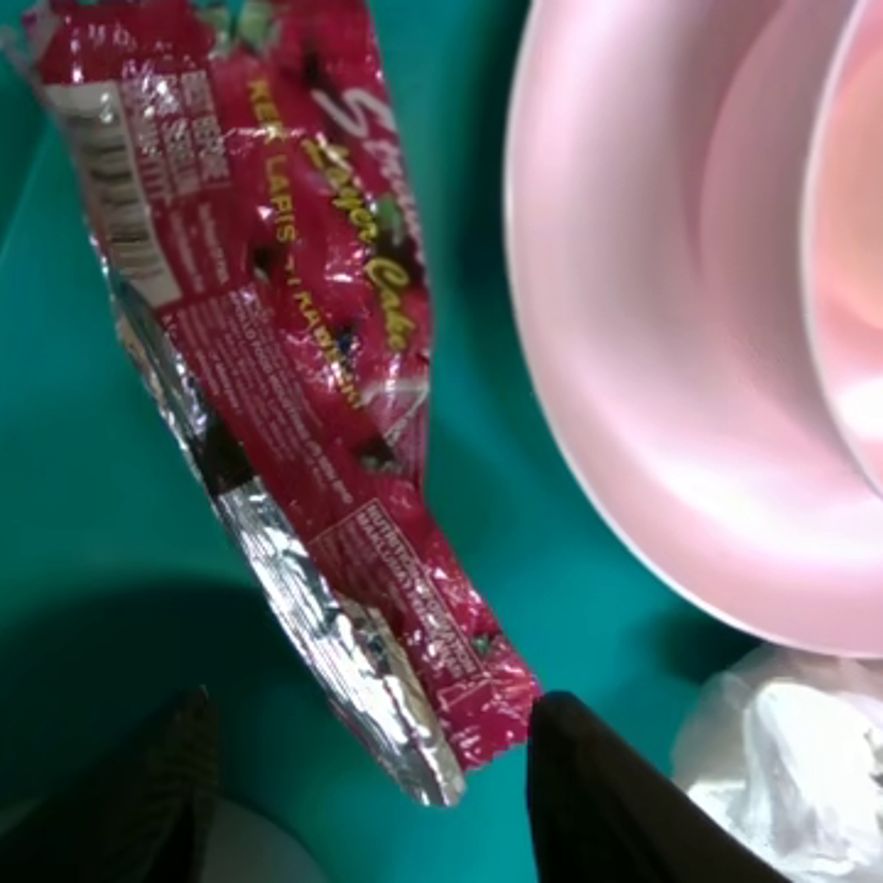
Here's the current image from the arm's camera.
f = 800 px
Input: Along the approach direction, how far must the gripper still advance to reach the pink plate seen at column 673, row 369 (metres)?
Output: 0.074
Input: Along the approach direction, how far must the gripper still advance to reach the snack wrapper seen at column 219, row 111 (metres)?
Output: 0.059
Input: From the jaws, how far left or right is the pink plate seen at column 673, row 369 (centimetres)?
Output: right 5.8
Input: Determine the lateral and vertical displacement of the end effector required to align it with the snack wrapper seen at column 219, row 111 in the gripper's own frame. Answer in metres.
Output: left 0.023, then up 0.064
